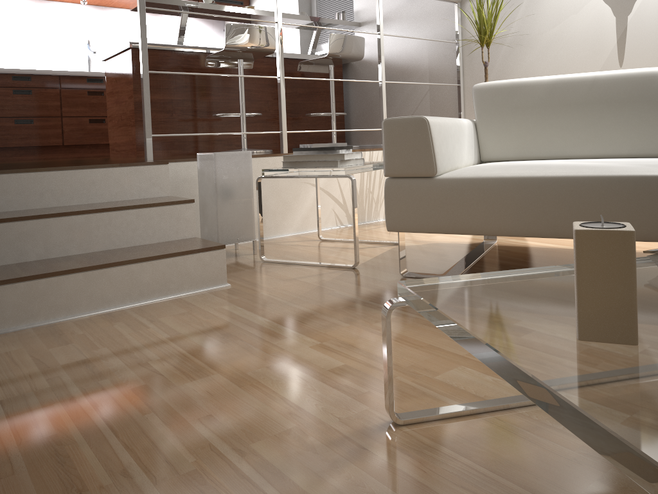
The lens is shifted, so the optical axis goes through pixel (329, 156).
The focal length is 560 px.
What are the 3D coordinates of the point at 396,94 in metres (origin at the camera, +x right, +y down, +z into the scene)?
(0.54, -0.50, 4.55)

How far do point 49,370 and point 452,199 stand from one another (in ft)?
3.99

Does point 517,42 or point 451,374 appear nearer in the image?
point 451,374

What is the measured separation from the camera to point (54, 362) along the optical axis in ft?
4.47

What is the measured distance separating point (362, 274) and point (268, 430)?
1.16 meters

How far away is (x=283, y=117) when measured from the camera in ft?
10.1

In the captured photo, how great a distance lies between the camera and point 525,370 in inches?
23.9

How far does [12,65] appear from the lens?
5451mm

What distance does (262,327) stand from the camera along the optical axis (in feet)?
5.10

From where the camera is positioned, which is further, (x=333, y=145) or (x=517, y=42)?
(x=517, y=42)

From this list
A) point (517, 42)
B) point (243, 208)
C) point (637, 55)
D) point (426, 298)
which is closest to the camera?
point (426, 298)

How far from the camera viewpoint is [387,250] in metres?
2.56

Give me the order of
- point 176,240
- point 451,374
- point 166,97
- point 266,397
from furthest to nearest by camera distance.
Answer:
point 166,97 → point 176,240 → point 451,374 → point 266,397

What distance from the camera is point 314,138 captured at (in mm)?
4769

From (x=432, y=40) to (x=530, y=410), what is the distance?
309 centimetres

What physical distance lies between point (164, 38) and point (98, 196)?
449 centimetres

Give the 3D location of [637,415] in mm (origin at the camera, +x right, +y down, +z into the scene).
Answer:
(275, 230, 502)

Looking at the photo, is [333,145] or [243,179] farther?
[243,179]

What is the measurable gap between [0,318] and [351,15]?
13.6 feet

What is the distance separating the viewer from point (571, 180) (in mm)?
1652

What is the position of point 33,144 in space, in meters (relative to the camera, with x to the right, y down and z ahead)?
(-2.62, -0.11, 4.99)

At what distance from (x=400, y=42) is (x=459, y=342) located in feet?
12.9

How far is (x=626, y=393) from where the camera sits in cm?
54
